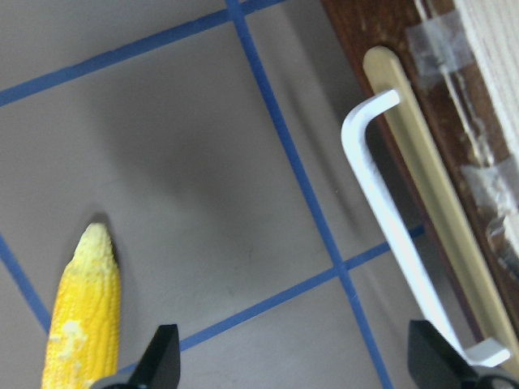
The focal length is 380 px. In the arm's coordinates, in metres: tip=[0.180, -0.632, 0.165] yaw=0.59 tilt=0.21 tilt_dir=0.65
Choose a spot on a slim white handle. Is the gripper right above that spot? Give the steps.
Slim white handle: at (489, 352)
Where the gripper would land: (236, 244)
Error right in the picture ≈ 0.126 m
Error up in the picture ≈ -0.040 m
Picture right, in the arm's axes = (cos(yaw), sin(yaw)) = (cos(0.59), sin(0.59)) = (0.831, 0.556)
Picture up, in the arm's axes = (-sin(yaw), cos(yaw)) = (-0.556, 0.831)
Move = error right × picture right + error up × picture up = 0.126 × (0.831, 0.556) + (-0.040) × (-0.556, 0.831) = (0.127, 0.037) m
New position = tip + move = (0.180, -0.632) + (0.127, 0.037) = (0.307, -0.595) m
Distance to move = √(0.127² + 0.037²) = 0.132 m
Lined up (within 0.02 m)? 0.132 ≥ 0.02, so no
